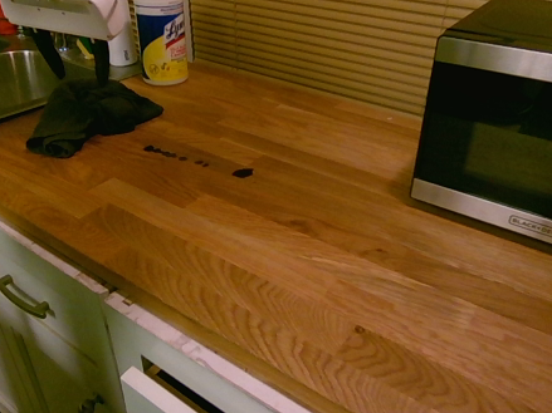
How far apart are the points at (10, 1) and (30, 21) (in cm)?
3.8
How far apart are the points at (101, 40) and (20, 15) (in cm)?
13.2
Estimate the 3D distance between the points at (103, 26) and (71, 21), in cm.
5.8
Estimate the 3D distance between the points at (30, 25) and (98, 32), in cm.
12.9
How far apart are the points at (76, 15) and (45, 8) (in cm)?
5.2
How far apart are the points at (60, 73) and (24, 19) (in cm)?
10.3
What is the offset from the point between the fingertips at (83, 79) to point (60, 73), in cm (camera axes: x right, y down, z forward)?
-4.0, -1.1, 0.5
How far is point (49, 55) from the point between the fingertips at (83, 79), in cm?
6.2
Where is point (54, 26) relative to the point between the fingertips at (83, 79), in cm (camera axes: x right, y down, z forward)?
-1.5, -6.3, -8.1
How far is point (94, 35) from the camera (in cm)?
73.2
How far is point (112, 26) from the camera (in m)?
0.713
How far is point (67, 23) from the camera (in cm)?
73.5
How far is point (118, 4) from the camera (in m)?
0.719
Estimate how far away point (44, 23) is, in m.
0.751
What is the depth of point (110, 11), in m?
0.703
